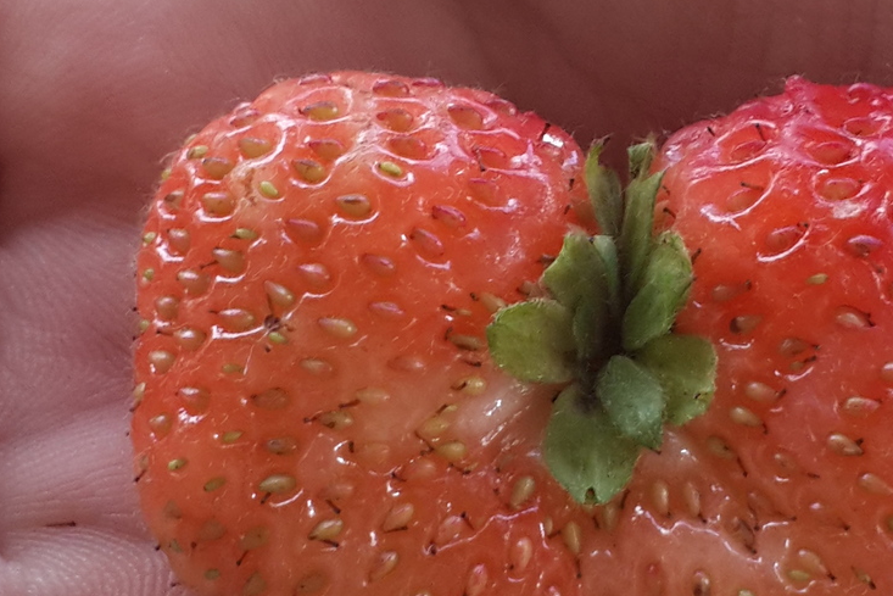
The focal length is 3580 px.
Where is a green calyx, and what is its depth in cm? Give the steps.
Location: (609, 337)
Edges: (596, 502), (637, 145)
Apparent size = √((637 − 596)² + (502 − 145)²) = 359 px
Real size ≈ 1.8 cm
Depth = focal length × real size / apparent size = 3580 × 1.8 / 359 = 17.9 cm
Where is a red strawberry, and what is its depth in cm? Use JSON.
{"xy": [606, 427], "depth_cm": 17.9}
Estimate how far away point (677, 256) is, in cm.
17.9
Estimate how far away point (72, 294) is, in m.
0.216
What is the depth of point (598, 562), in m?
0.182
